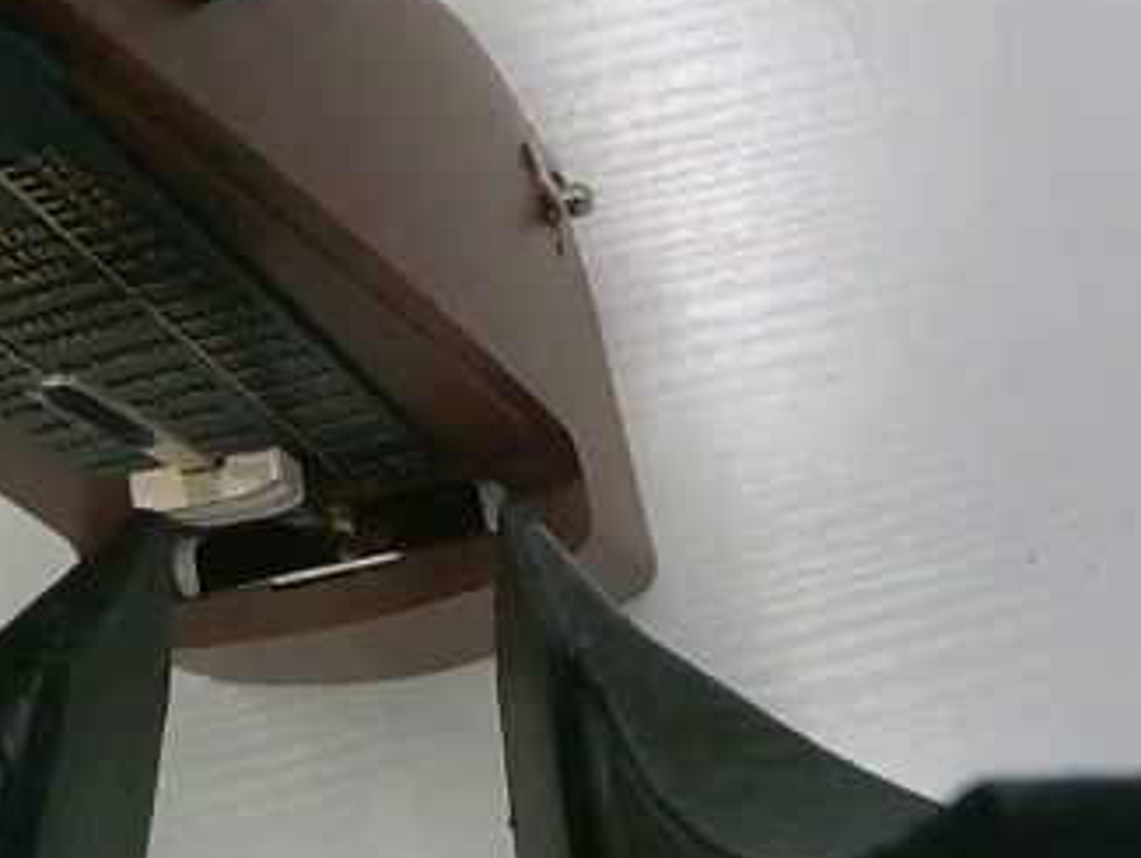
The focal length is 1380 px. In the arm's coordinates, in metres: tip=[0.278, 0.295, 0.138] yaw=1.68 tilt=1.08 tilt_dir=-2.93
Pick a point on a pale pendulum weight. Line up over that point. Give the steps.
Pale pendulum weight: at (211, 474)
Going straight down, the gripper lands at: (418, 582)
Gap right in the image ≈ -0.019 m
Gap up in the image ≈ 0.012 m
Image right, in the arm's axes = (cos(yaw), sin(yaw)) = (cos(1.68), sin(1.68)) = (-0.109, 0.994)
Image up, in the arm's axes = (-sin(yaw), cos(yaw)) = (-0.994, -0.109)
Move = gap right × image right + gap up × image up = -0.019 × (-0.109, 0.994) + 0.012 × (-0.994, -0.109) = (-0.010, -0.020) m
Goal = tip + move = (0.278, 0.295) + (-0.010, -0.020) = (0.268, 0.275) m
Length of the move = √((-0.010)² + (-0.020)²) = 0.022 m
Lined up to begin with (within 0.02 m)? 0.022 ≥ 0.02, so no
